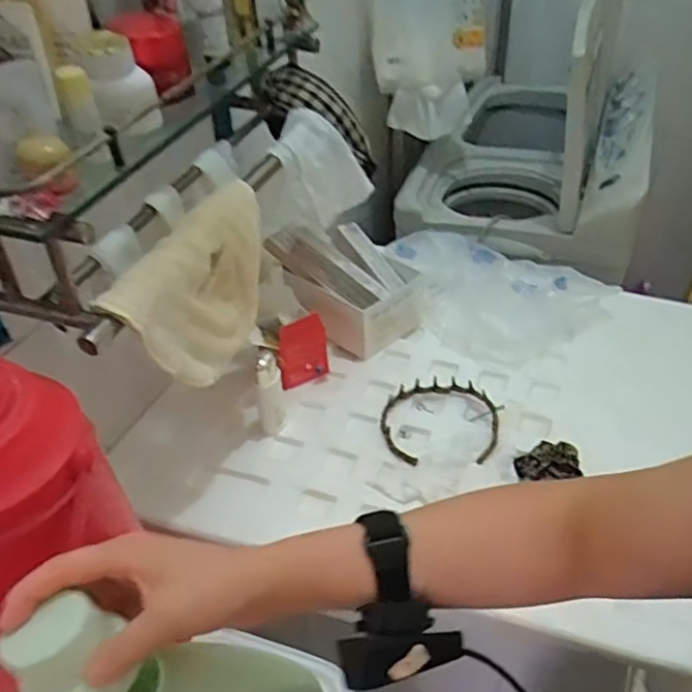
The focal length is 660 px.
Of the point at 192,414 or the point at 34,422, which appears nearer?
the point at 34,422

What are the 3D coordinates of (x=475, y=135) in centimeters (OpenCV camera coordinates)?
(38.8, -59.3, 203.5)

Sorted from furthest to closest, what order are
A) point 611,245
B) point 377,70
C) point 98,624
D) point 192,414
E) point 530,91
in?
point 530,91 → point 377,70 → point 611,245 → point 192,414 → point 98,624

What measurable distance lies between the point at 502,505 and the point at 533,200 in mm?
1234

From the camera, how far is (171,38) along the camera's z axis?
650mm

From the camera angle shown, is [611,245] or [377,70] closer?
[611,245]

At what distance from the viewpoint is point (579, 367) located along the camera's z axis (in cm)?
92.4

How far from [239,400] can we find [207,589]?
505 mm

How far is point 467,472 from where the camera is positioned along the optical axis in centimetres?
72.9

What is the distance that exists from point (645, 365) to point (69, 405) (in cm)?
77.7

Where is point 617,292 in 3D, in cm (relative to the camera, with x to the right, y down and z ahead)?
(40.6, -7.6, 97.7)

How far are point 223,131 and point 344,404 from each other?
390mm

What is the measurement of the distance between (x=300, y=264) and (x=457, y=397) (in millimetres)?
273

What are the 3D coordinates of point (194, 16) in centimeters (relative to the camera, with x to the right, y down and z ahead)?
(-13.7, -30.2, 71.2)

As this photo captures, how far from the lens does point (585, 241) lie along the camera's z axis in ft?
3.873

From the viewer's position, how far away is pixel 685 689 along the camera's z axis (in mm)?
542

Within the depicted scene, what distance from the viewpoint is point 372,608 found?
14.29 inches

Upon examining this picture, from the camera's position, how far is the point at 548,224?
1.214 metres

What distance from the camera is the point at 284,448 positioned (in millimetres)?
786

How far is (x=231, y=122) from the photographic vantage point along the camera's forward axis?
0.941m

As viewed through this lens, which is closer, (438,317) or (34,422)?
(34,422)

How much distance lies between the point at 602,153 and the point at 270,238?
770 mm

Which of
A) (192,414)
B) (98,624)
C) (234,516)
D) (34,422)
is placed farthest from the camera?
(192,414)
